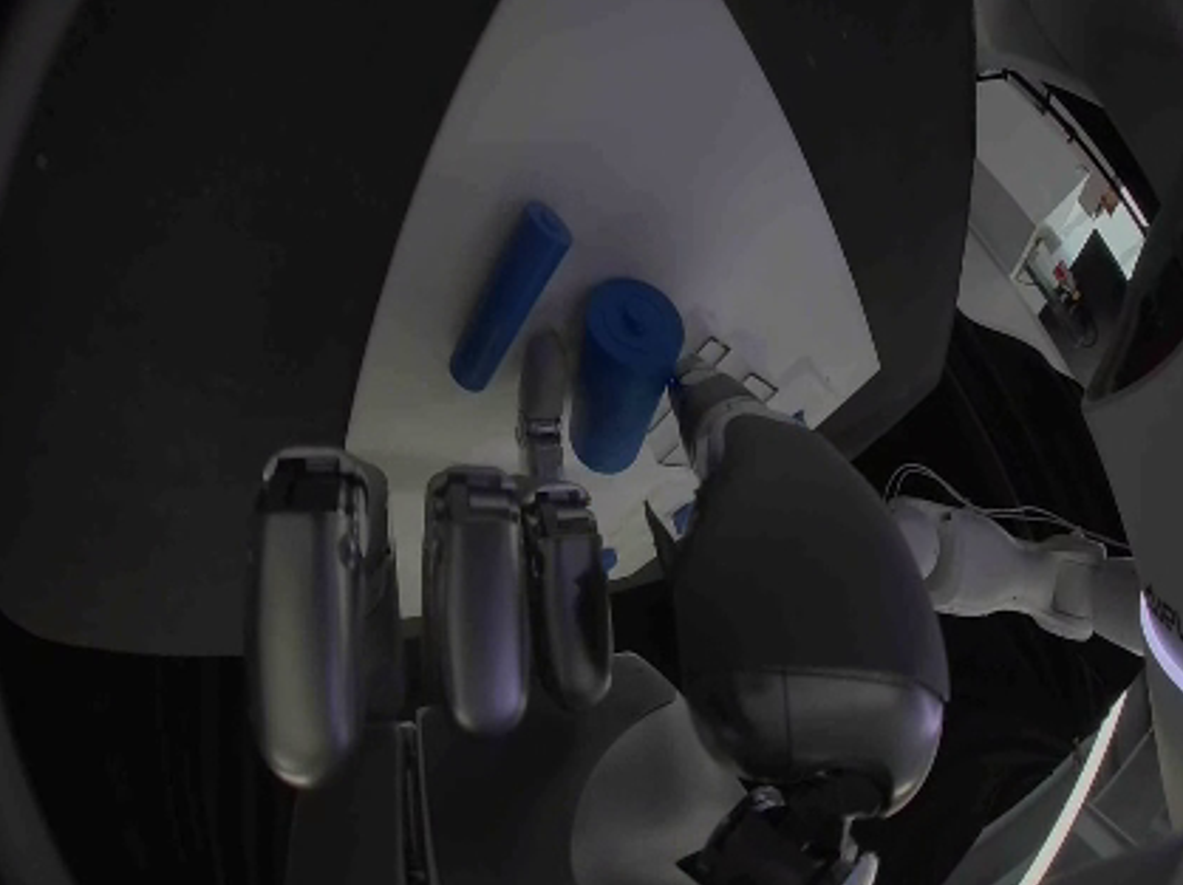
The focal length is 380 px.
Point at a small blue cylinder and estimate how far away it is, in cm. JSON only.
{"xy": [541, 238], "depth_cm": 8.9}
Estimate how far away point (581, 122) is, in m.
0.085
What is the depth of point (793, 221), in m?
0.138
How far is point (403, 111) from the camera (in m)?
0.068
